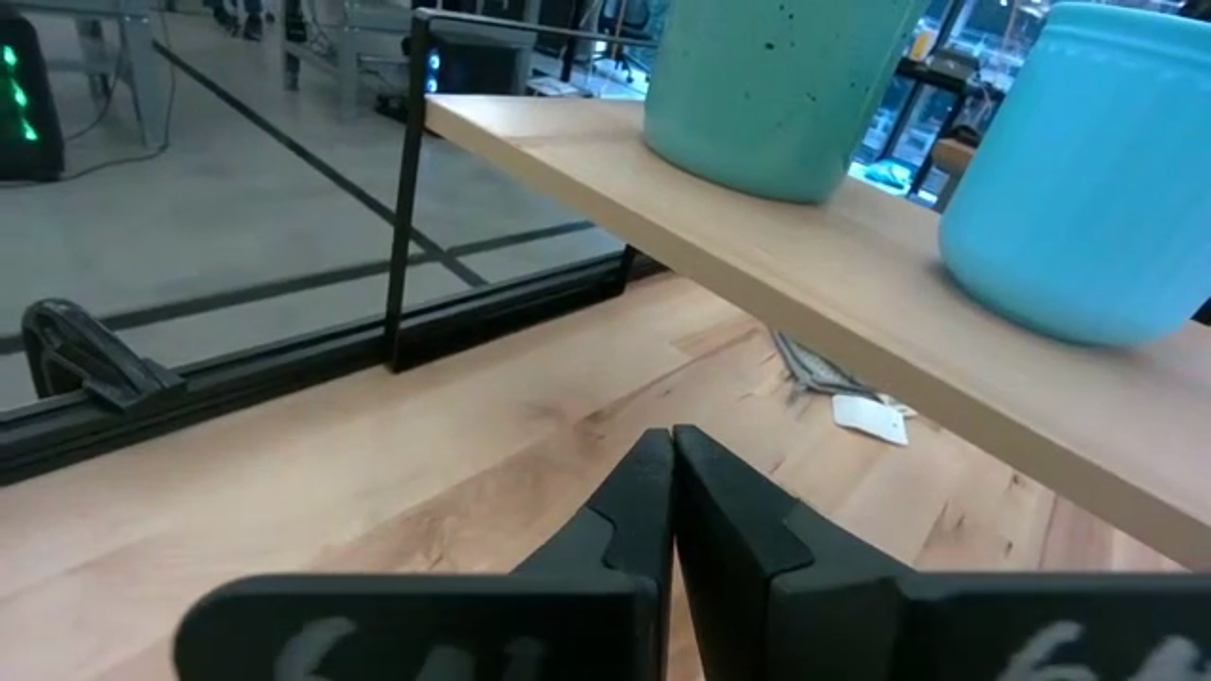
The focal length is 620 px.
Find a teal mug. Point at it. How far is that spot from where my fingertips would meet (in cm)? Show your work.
Where the fingertips would meet: at (668, 455), depth ~ 11.0 cm
Teal mug: at (776, 67), depth ~ 23.3 cm
Ahead = object depth - fingertip depth = 23.3 - 11.0 = 12.3 cm
Right of the fingertips ~ 5.3 cm
Down from the fingertips ~ -12.6 cm
Distance = sqrt(ahead**2 + right**2 + down**2) = sqrt(12.3**2 + 5.3**2 + (-12.6)**2) = 18.4 cm
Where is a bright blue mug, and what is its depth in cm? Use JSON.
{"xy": [1079, 214], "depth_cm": 18.7}
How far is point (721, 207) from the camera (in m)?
0.237
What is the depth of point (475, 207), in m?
2.701
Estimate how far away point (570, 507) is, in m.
0.288
